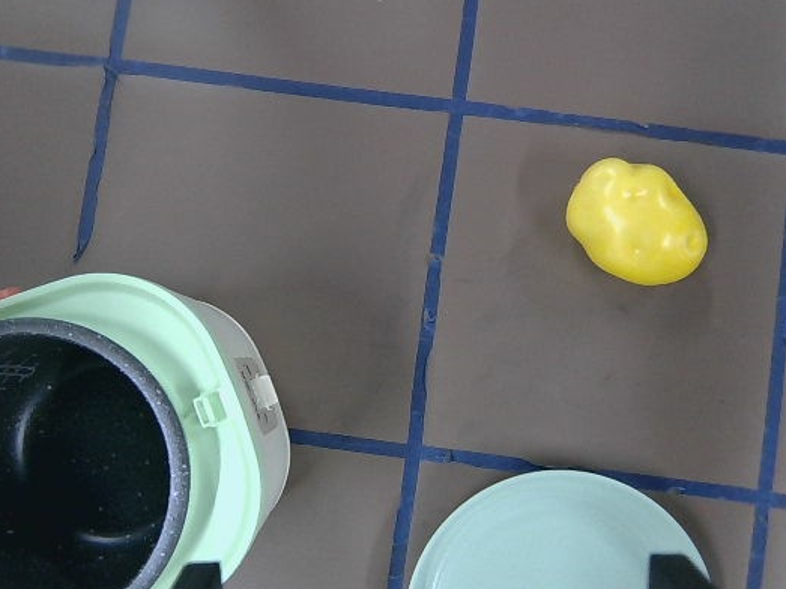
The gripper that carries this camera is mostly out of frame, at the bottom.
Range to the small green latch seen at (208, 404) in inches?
12.5 in.
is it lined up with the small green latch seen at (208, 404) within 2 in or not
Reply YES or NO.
NO.
